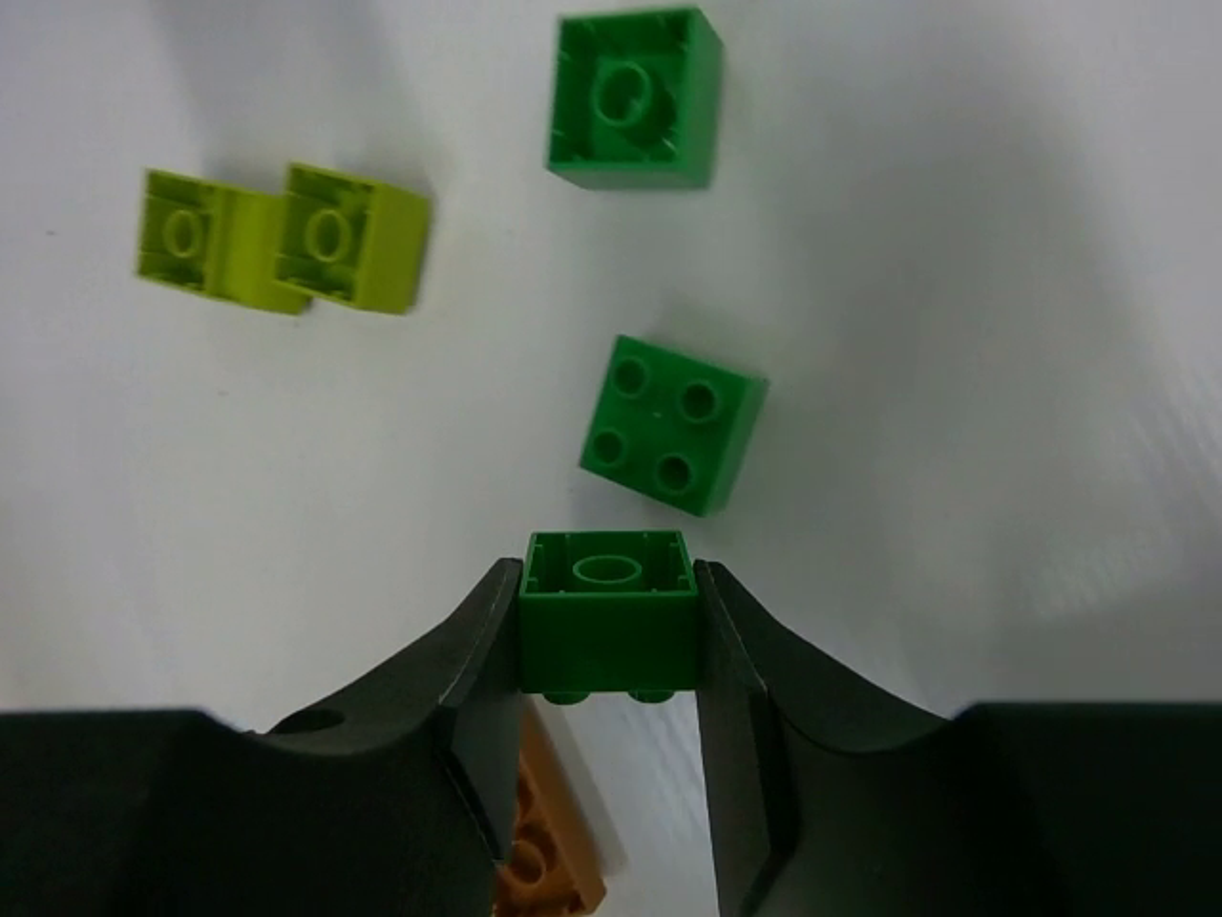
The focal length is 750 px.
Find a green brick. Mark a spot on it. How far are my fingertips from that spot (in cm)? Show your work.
Where the fingertips would meet: at (610, 577), depth ≈ 14.9 cm
Green brick: at (638, 75), depth ≈ 15.5 cm
Forward = object depth - fingertip depth = 15.5 - 14.9 = 0.6 cm
Right of the fingertips ≈ 0.6 cm
Down from the fingertips ≈ -10.3 cm
Distance = √(forward² + right² + down²) = √(0.6² + 0.6² + (-10.3)²) = 10.3 cm
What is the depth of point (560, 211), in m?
0.187
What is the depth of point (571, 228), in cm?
18.6
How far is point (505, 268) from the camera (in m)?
0.195
